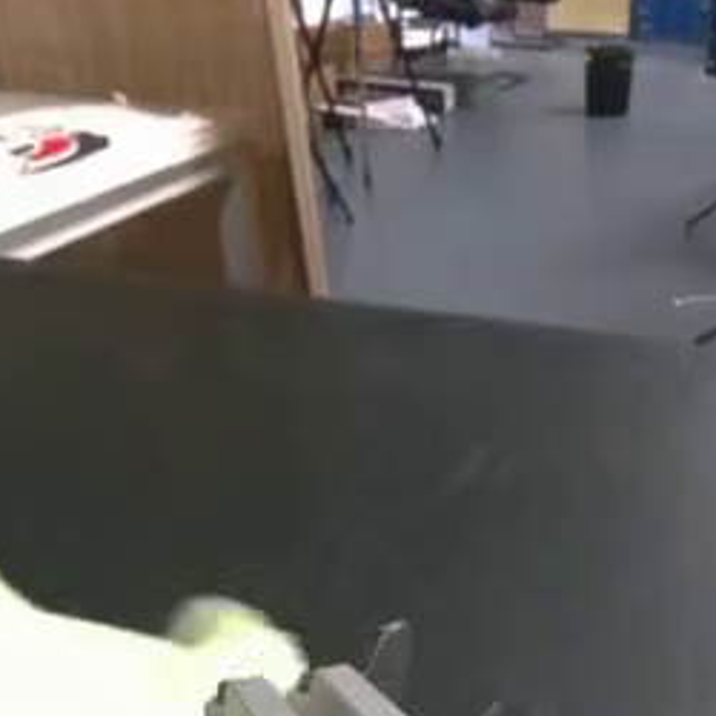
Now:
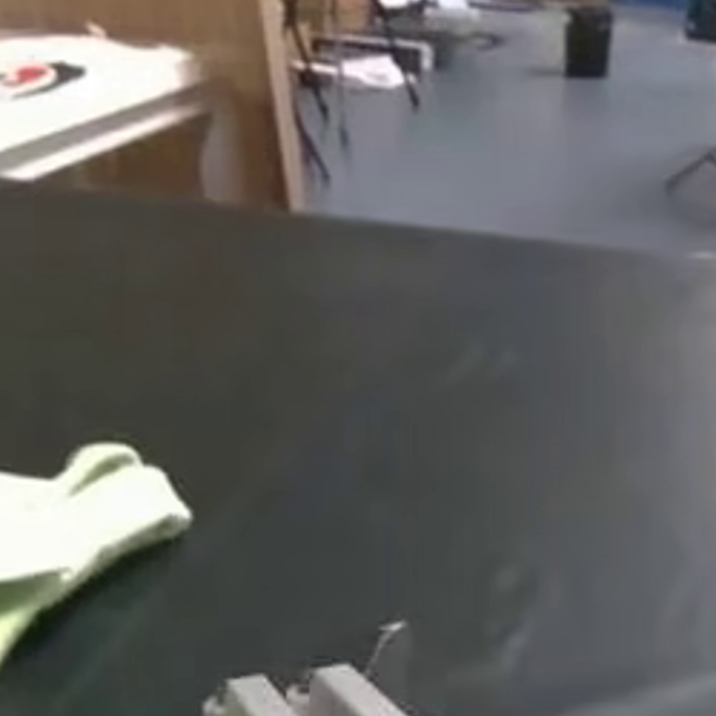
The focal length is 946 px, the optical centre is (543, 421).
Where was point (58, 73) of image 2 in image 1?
[81, 144]
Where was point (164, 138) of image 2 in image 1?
[185, 202]
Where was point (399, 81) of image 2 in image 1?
[422, 122]
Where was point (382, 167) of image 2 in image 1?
[404, 213]
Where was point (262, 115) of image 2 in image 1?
[280, 178]
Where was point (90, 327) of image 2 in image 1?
[98, 426]
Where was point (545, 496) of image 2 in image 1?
[539, 617]
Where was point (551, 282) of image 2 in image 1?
[554, 373]
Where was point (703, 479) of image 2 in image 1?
[698, 597]
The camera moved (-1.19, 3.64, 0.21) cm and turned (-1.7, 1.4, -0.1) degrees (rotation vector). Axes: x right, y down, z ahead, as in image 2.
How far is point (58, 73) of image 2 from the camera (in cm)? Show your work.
In image 1: (81, 144)
Lens distortion: small
Without the rotation = (81, 144) rotated by (1.7, -1.4, 0.1) degrees = (48, 109)
Disparity in y = 109 - 73 = 36 px
Pixels from centre = 109 - 421 = -312 px
Depth = (focal length × move down - pixels from centre × move ahead) / disparity = (946 × 3.64 - (-312) × 0.21) / 36 = (3443.44 - (-65.52)) / 36 = 3508.96 / 36 = 97.5 cm
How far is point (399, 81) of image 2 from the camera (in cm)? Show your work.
In image 1: (422, 122)
Lens distortion: small
Without the rotation = (422, 122) rotated by (1.7, -1.4, 0.1) degrees = (398, 89)
Disparity in y = 89 - 81 = 8 px, too small to triangulate
Depth by eye ≈ 478.8 cm
